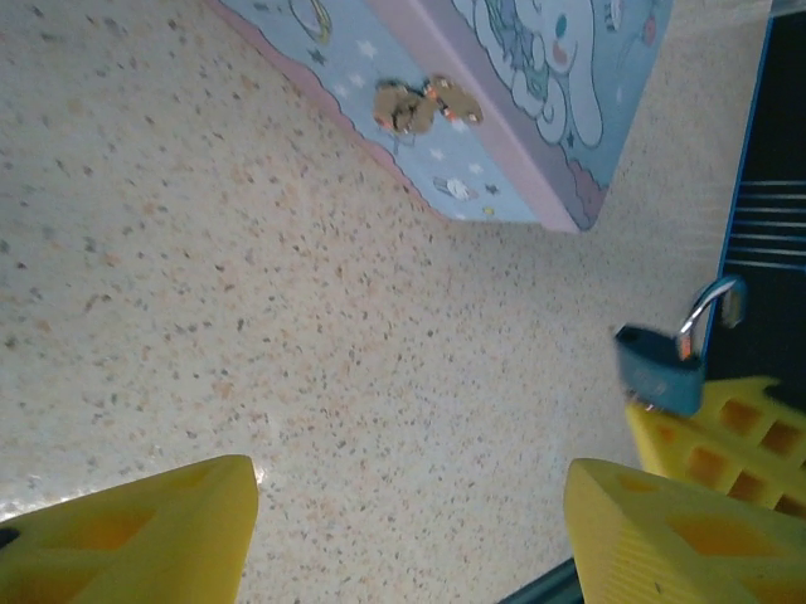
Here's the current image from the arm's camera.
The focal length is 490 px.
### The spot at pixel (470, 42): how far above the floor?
It's 7.5cm up.

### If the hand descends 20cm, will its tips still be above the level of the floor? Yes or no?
No

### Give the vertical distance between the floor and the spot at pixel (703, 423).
Its height is 12.8cm.

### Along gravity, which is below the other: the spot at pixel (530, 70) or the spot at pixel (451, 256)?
It's the spot at pixel (451, 256).

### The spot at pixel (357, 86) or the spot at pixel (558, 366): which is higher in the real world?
The spot at pixel (357, 86) is higher.

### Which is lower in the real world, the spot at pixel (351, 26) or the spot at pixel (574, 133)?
The spot at pixel (351, 26) is lower.

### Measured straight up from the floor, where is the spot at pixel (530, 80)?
Its height is 7.5cm.

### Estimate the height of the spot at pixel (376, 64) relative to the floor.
Its height is 4.5cm.

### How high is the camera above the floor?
It's 16.4cm up.

